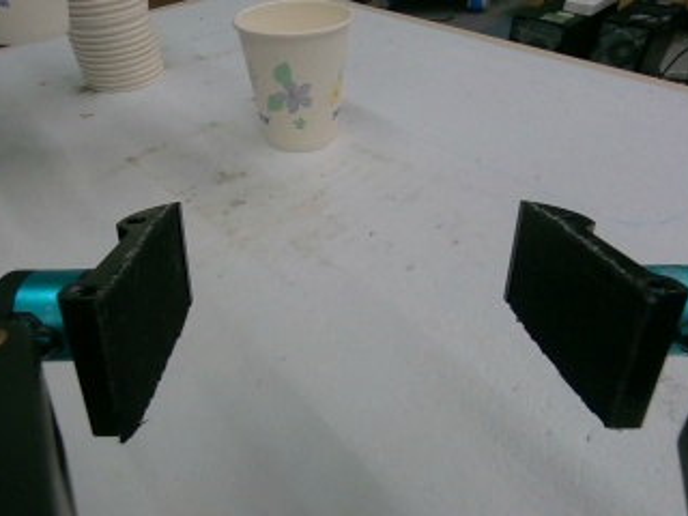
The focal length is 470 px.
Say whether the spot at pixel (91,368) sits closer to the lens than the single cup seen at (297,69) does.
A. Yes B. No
A. Yes
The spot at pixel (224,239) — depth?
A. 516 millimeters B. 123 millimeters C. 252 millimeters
C. 252 millimeters
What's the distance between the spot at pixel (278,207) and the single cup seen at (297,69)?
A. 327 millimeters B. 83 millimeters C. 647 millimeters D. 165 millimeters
B. 83 millimeters
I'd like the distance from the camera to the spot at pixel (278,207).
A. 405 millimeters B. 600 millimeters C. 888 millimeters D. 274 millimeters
D. 274 millimeters
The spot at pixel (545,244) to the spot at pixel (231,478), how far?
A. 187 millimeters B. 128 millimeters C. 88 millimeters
B. 128 millimeters
